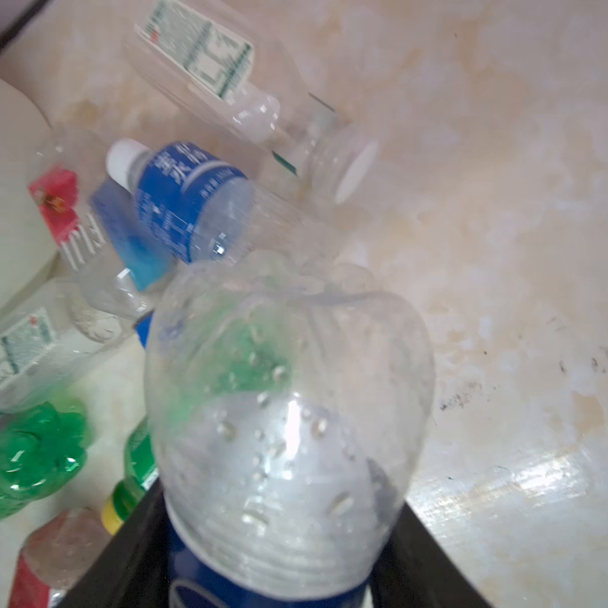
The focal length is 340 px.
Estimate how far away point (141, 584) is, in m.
0.067
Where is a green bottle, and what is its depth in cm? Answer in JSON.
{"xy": [24, 461], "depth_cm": 24.1}
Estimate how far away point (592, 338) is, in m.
0.187
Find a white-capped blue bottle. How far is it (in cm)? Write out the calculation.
Pixel: (193, 193)
Endpoints: (144, 226), (210, 154)
Size in pixels = sqrt((210 - 144)^2 + (226 - 154)^2) = 98 px
True size ≈ 5.6 cm
Depth = focal length * true size / size in pixels = 340 * 5.6 / 98 = 19.4 cm
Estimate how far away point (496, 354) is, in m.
0.201
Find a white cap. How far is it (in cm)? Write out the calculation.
Pixel: (125, 150)
Endpoints: (117, 182), (132, 140)
Size in pixels = sqrt((132 - 117)^2 + (182 - 140)^2) = 45 px
True size ≈ 2.8 cm
Depth = focal length * true size / size in pixels = 340 * 2.8 / 45 = 21.2 cm
